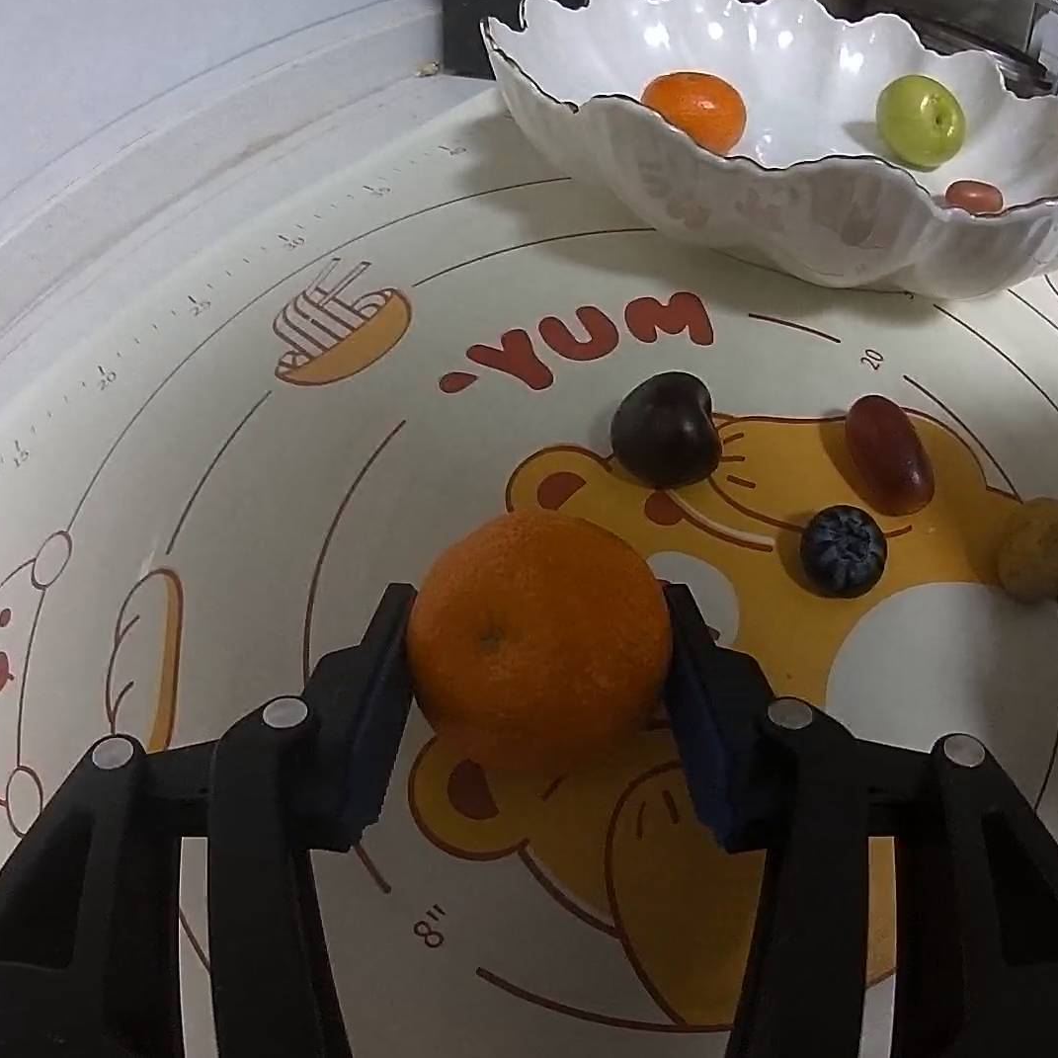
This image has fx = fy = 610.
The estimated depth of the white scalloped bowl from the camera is thirteen centimetres.
